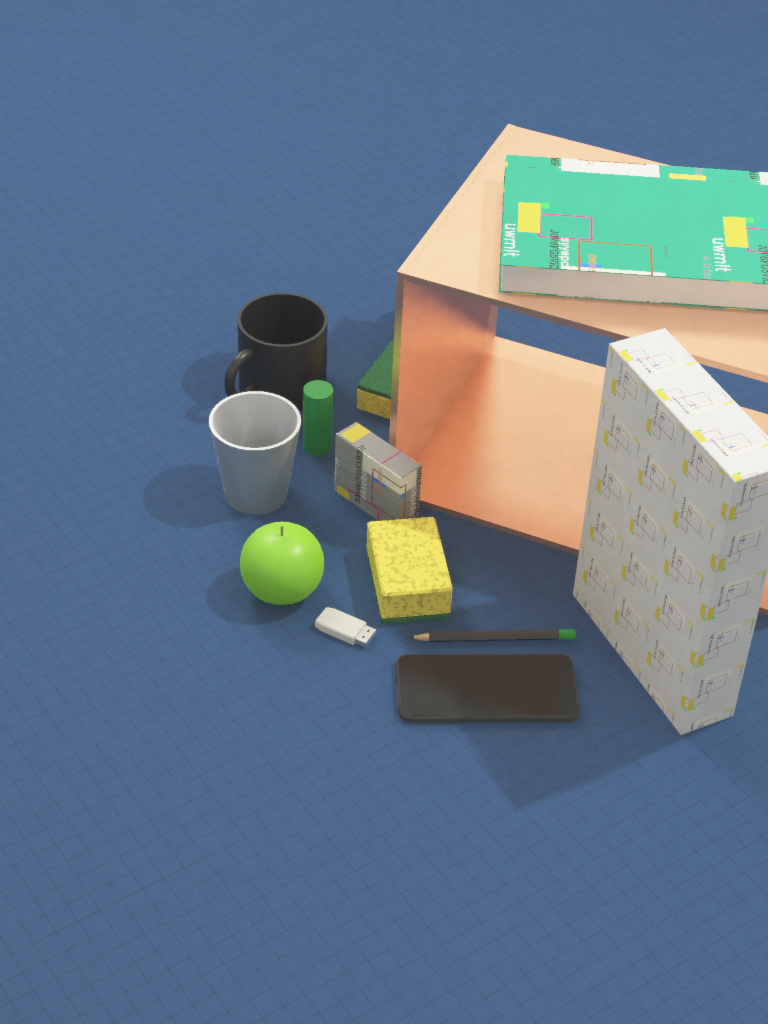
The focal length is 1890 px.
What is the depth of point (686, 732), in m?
1.55
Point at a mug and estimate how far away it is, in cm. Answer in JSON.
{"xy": [277, 360], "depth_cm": 179.4}
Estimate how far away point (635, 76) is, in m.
2.34
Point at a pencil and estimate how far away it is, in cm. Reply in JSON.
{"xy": [497, 635], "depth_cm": 161.6}
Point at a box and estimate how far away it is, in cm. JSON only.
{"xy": [675, 528], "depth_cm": 146.1}
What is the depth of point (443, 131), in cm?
223.1
